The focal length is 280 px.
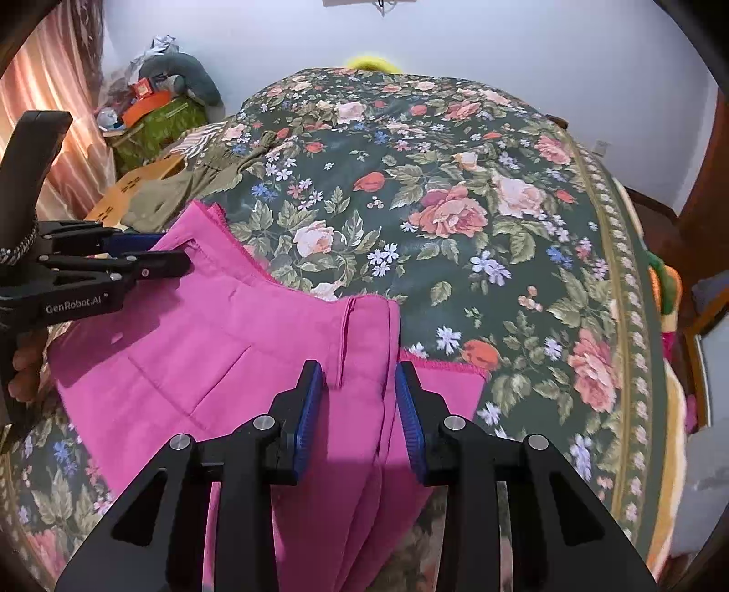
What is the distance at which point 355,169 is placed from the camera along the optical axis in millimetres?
242

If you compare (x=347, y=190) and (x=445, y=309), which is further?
(x=347, y=190)

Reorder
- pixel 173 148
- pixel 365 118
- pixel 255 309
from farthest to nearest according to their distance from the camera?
pixel 173 148 > pixel 365 118 > pixel 255 309

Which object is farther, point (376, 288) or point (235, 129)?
point (235, 129)

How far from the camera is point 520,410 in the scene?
0.402 feet

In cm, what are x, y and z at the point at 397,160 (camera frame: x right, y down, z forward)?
(3.9, -13.2, 23.8)

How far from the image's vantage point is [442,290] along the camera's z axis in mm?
168

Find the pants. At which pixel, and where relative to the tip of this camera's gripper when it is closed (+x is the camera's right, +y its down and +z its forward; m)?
[228, 355], offset (-0.067, -0.008, 0.004)

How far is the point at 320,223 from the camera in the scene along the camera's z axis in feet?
0.74

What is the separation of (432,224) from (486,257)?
0.159ft

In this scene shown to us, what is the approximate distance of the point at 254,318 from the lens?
0.486 ft

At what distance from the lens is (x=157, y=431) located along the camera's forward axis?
0.338ft

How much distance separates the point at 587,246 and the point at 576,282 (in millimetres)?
47

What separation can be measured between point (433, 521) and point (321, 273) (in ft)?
0.56

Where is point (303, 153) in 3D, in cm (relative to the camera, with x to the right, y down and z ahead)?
(-5.6, -15.5, 26.2)

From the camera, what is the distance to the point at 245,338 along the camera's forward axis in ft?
0.46

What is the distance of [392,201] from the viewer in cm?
22.0

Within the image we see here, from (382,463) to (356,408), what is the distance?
0.03 m
